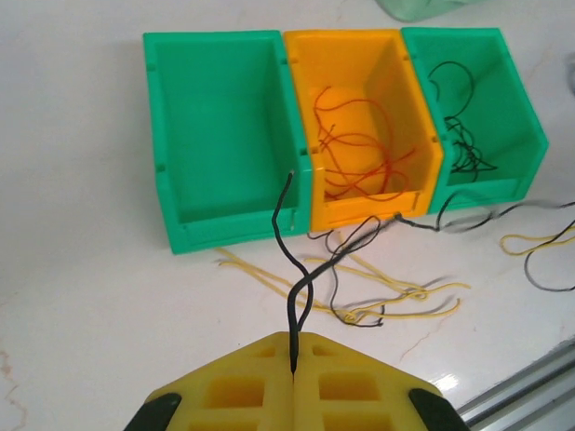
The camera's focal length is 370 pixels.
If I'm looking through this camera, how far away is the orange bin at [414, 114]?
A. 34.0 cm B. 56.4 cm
A
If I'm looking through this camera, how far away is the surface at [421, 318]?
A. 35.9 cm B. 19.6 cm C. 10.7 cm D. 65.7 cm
A
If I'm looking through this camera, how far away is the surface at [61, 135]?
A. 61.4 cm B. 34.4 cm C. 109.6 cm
B
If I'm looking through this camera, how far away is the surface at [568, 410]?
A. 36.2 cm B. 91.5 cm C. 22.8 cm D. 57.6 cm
A
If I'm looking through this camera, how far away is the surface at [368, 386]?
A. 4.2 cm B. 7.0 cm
B
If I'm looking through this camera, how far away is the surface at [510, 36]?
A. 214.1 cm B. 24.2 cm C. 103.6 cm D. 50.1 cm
D
